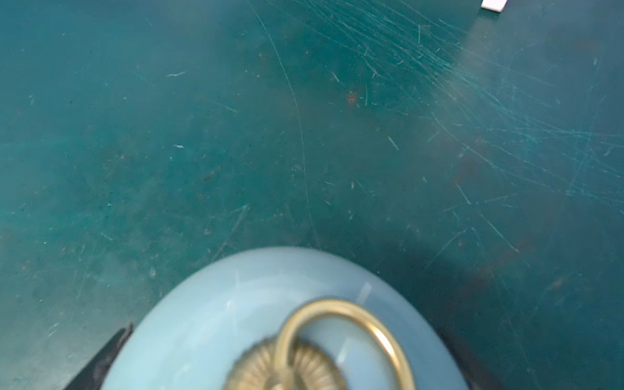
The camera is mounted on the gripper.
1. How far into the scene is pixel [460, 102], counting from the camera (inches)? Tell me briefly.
Maybe 8.2 in.
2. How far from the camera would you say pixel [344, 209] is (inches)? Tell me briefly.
Its depth is about 7.2 in.
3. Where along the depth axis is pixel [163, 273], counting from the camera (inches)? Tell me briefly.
Looks like 6.6 in.
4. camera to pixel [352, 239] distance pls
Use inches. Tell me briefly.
Pixel [352, 239] sits about 6.9 in away.
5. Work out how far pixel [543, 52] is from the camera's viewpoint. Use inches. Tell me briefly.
Estimated at 8.8 in.
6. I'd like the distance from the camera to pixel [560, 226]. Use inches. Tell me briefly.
Maybe 7.1 in.
